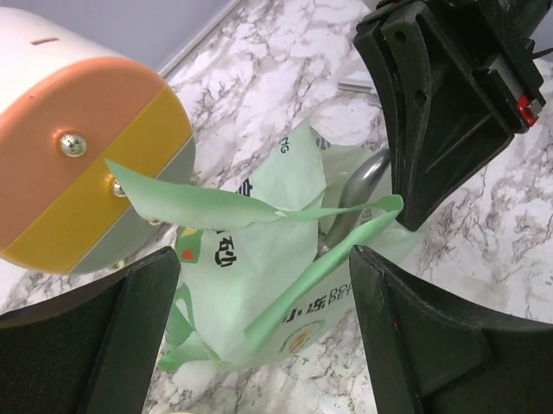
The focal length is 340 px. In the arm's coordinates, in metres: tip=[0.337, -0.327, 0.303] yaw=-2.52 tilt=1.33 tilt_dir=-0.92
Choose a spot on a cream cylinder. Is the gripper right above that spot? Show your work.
Cream cylinder: at (37, 47)
Going straight down, the gripper lands at: (299, 330)
Offset right in the picture ≈ -0.200 m
Offset up in the picture ≈ 0.203 m
Picture right, in the arm's axes = (cos(yaw), sin(yaw)) = (cos(-2.52), sin(-2.52)) = (-0.813, -0.582)
Picture up, in the arm's axes = (-sin(yaw), cos(yaw)) = (0.582, -0.813)
Move = offset right * picture right + offset up * picture up = -0.200 * (-0.813, -0.582) + 0.203 * (0.582, -0.813) = (0.281, -0.049) m
Goal = tip + move = (0.337, -0.327) + (0.281, -0.049) = (0.618, -0.376) m
Distance to move = sqrt(0.281^2 + (-0.049)^2) = 0.285 m
Lined up (within 0.02 m)? 0.285 >= 0.02, so no
